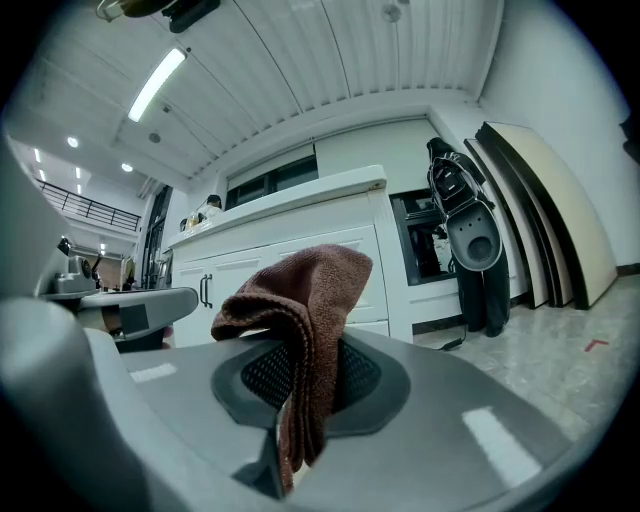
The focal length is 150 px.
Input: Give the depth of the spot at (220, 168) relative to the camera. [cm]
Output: 234.6
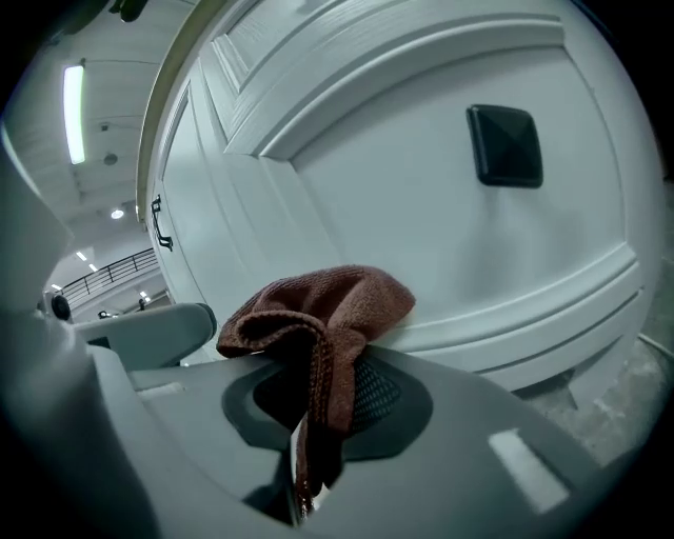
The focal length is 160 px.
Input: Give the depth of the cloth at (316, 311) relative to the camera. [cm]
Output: 9.7
